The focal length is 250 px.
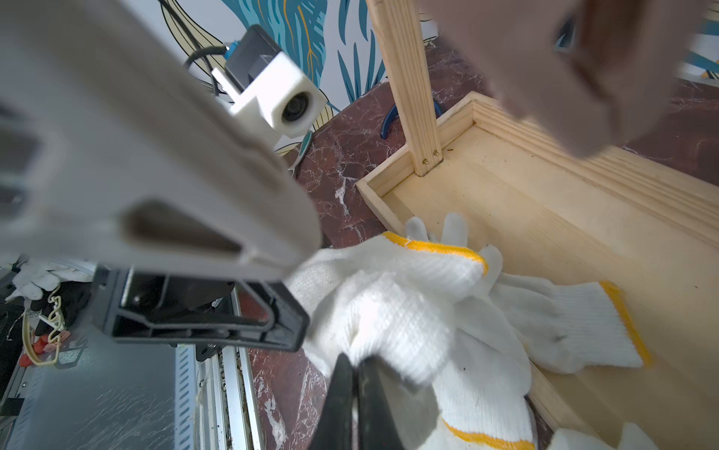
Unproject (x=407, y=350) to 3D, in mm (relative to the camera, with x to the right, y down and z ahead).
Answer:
(18, 39, 82)

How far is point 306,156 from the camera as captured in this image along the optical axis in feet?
1.928

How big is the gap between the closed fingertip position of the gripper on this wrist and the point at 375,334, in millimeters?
21

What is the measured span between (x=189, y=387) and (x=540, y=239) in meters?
0.532

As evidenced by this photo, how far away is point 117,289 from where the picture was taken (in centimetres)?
10.3

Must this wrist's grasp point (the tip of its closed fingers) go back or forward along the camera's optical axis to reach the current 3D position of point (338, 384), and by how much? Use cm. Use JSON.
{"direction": "back", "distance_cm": 1.8}

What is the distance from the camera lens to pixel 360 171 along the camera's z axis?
0.493 meters

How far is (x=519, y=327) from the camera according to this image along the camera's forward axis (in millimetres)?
249

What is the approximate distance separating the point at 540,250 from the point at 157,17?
27.38 inches

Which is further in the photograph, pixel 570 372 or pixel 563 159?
pixel 563 159

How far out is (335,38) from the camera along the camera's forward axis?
0.594 metres

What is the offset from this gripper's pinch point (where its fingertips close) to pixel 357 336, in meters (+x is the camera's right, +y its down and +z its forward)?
(0.001, -0.014, -0.008)

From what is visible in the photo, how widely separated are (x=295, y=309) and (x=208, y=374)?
39.9 cm

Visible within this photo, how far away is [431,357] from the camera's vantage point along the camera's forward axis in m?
0.081

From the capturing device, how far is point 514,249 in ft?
1.011

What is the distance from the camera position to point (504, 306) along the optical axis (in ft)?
0.879

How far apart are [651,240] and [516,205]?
12.4cm

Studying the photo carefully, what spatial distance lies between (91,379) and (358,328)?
0.671 metres

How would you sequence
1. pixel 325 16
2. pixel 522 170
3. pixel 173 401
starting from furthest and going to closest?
1. pixel 325 16
2. pixel 173 401
3. pixel 522 170

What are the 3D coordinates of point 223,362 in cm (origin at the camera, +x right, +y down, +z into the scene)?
(-20.4, 20.6, 39.6)

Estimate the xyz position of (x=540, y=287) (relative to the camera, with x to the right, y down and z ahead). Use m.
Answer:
(0.199, 0.065, 0.269)

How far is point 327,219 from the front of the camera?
46.3cm

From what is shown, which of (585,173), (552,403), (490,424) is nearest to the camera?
(552,403)

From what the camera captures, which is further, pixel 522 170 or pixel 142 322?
pixel 522 170

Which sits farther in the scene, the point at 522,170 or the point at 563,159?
the point at 522,170

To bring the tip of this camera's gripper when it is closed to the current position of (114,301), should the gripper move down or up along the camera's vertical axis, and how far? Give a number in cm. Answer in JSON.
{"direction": "up", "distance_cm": 2.0}
